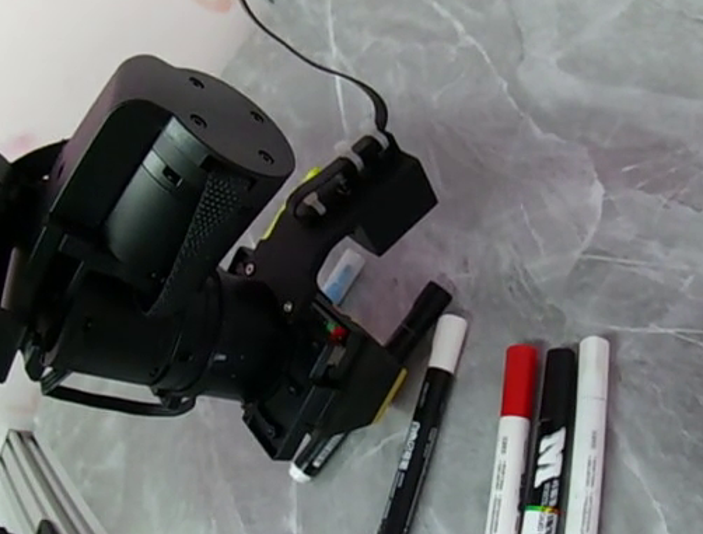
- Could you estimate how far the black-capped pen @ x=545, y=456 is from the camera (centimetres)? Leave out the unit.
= 25.5
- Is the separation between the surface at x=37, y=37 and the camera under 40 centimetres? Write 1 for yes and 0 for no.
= 0
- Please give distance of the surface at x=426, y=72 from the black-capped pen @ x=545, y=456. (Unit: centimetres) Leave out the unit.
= 33.7
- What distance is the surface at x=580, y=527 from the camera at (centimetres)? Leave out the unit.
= 22.9
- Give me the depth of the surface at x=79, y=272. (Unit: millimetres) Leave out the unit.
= 186
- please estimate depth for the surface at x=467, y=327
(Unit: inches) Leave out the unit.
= 13.2
